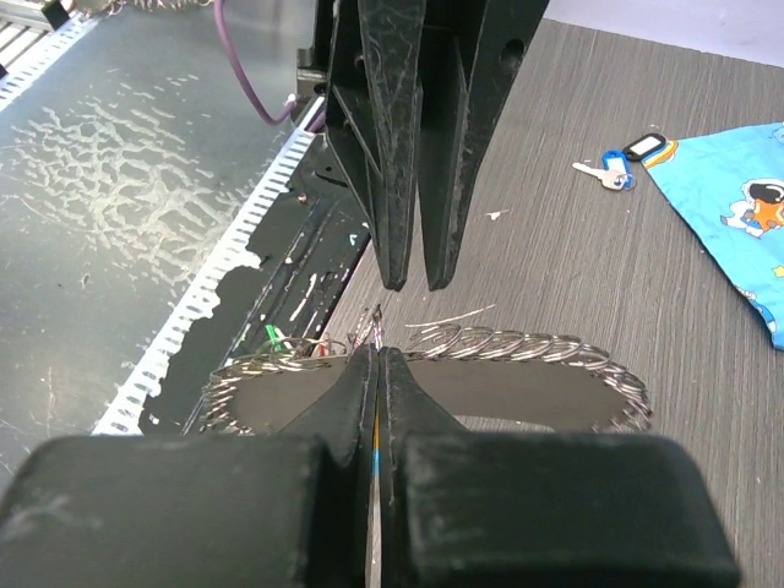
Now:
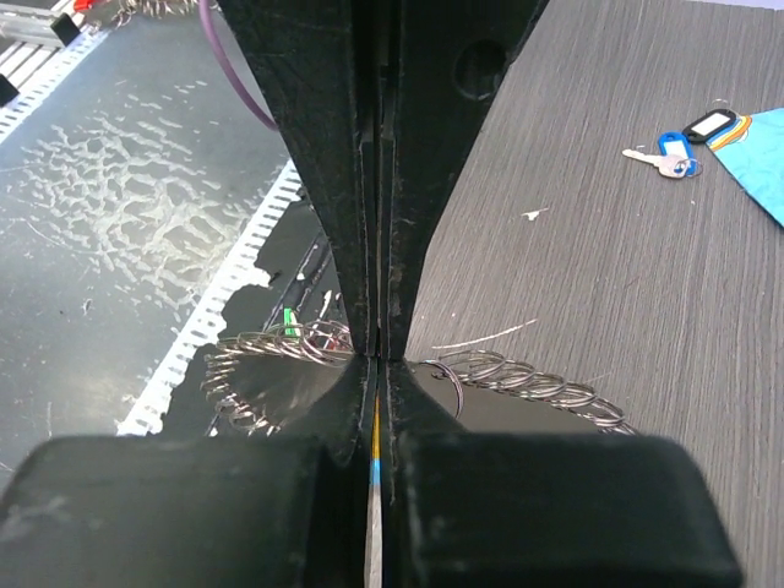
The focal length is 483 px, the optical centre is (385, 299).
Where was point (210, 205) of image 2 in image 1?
[203, 192]
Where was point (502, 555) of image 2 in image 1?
on the gripper
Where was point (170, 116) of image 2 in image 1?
[163, 107]
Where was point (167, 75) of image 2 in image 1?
[159, 67]
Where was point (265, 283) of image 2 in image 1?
[256, 265]
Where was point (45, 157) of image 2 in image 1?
[38, 138]
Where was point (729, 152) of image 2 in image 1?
[659, 170]
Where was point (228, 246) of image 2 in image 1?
[221, 231]
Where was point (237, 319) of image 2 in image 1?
[230, 296]
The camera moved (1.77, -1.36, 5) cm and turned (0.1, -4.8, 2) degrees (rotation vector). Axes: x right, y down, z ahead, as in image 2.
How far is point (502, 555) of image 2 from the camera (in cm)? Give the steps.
In image 1: it moves with the camera, so can't triangulate
Depth ~ 3.0 cm
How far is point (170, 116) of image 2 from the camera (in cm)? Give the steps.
In image 1: (163, 107)
Lens distortion: small
Corrected for the turn = (163, 107) rotated by (-0.1, 4.8, -2) degrees = (204, 121)
Disparity in x = 204 - 170 = 34 px
Pixels from centre = 204 - 385 = -181 px
Depth = (focal length * move right - pixels from centre * move ahead) / disparity = (483 * 1.77 - (-181) * 5) / 34 = (854.91 - (-905)) / 34 = 1759.91 / 34 = 51.8 cm
